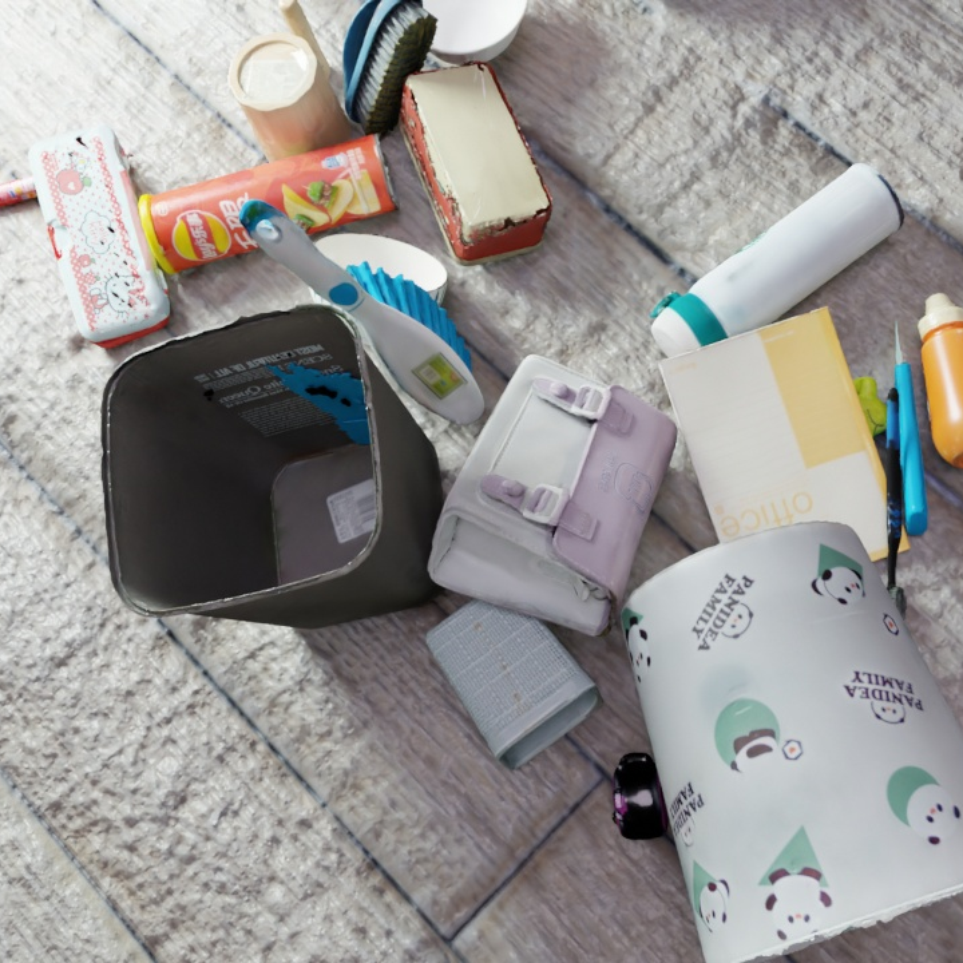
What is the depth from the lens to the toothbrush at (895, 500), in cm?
96.3
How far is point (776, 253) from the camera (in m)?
0.99
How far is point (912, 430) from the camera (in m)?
0.98
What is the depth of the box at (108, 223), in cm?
108.8
